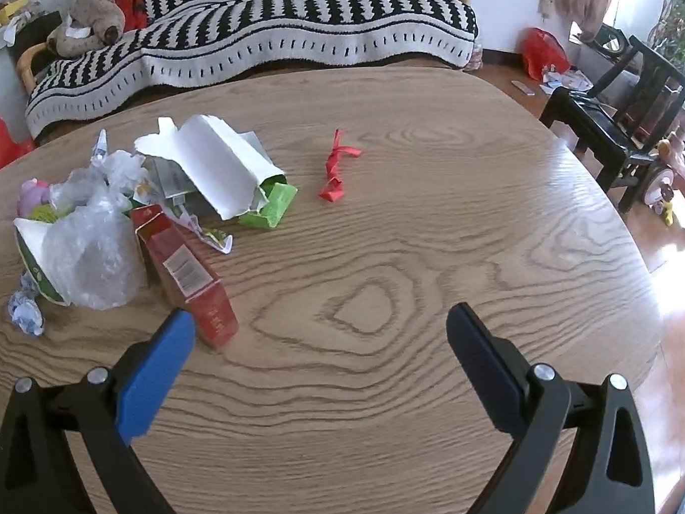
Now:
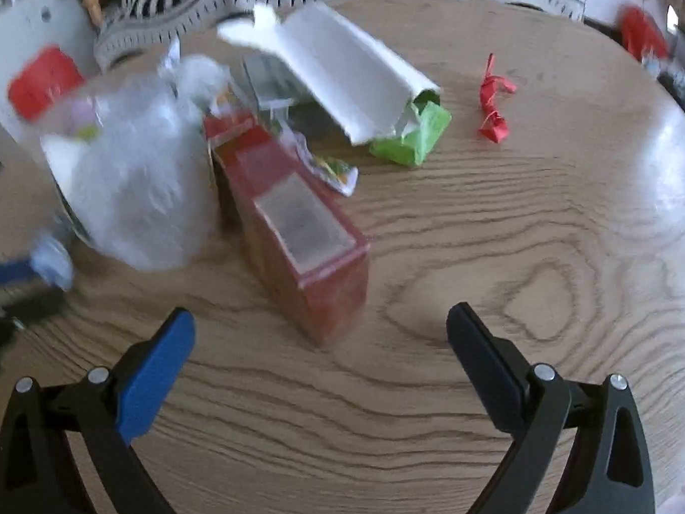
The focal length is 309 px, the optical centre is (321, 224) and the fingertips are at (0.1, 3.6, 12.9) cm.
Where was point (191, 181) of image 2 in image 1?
[126, 252]
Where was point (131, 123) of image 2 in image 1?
[83, 213]
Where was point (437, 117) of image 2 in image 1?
[283, 192]
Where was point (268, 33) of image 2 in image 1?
[168, 140]
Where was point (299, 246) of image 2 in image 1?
[186, 285]
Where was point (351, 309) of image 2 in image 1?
[225, 324]
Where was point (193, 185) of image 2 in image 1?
[128, 254]
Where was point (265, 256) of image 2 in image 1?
[174, 296]
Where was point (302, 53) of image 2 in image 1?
[191, 155]
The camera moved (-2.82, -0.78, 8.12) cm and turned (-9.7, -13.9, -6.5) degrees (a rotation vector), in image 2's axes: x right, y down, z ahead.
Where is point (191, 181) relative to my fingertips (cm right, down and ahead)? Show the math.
Match in image 1: (126, 252)
Lens distortion: too large to triangulate
Depth by eye ~ 13.3 cm
Right of the camera ~ -6.0 cm
Down from the camera ~ -2.0 cm
Offset = (right, down, depth) - fingertips = (-6.0, -2.0, 13.3) - (0.1, 3.6, 12.9) = (-6.1, -5.6, 0.4) cm
Would the fingertips close on that exact spot? no
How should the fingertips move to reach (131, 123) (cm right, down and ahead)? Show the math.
Match in image 1: (83, 213)
Lens distortion: too large to triangulate
Depth by eye ~ 13.3 cm
Right of the camera ~ -10.0 cm
Down from the camera ~ -5.3 cm
Offset = (right, down, depth) - fingertips = (-10.0, -5.3, 13.3) - (0.1, 3.6, 12.9) = (-10.1, -8.9, 0.4) cm
Would the fingertips close on that exact spot? no
